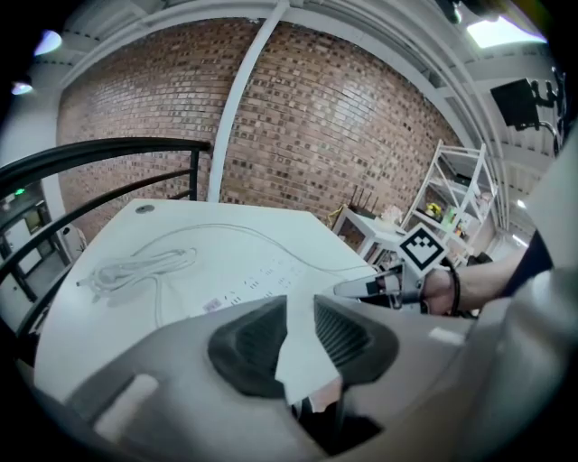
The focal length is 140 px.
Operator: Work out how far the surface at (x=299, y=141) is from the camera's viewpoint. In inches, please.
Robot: 40.5 in
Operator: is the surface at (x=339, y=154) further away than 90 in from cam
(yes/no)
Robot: No
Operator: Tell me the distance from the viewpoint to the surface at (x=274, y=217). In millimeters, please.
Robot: 538 mm
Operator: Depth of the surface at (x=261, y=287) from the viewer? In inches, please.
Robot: 9.6 in
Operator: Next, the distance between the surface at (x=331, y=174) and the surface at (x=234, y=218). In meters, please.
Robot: 1.035 m
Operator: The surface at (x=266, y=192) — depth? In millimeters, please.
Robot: 1220 mm
